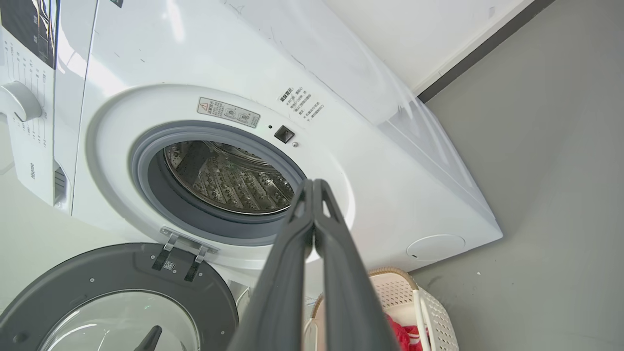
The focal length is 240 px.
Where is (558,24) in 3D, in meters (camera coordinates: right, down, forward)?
(0.665, -0.393, 0.592)

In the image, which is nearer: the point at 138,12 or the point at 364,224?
the point at 138,12

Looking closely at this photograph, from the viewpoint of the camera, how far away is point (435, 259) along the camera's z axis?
51.6 cm

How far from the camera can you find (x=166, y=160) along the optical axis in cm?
50.9

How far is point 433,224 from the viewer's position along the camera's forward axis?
1.414ft

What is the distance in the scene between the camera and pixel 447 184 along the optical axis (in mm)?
379

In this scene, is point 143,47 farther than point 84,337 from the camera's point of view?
No

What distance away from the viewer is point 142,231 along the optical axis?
0.534 metres

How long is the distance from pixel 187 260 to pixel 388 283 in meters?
0.455

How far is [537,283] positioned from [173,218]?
70.9cm

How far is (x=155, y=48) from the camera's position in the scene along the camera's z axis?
0.254 meters

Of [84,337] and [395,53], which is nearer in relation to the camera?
[84,337]

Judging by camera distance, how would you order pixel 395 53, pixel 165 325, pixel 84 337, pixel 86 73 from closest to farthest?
pixel 86 73
pixel 84 337
pixel 165 325
pixel 395 53

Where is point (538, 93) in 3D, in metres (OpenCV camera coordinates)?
(0.557, -0.191, 0.557)

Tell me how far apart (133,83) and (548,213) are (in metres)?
0.705

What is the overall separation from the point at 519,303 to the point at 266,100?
540 millimetres

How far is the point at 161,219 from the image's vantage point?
52.6cm

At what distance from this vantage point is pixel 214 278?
0.577 meters

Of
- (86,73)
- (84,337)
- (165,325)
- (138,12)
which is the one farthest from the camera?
(165,325)

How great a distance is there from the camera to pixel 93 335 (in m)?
0.401

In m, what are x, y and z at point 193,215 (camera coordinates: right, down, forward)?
(-0.270, 0.102, 0.552)

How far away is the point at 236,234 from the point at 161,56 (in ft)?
1.368

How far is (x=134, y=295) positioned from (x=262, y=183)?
0.471 m
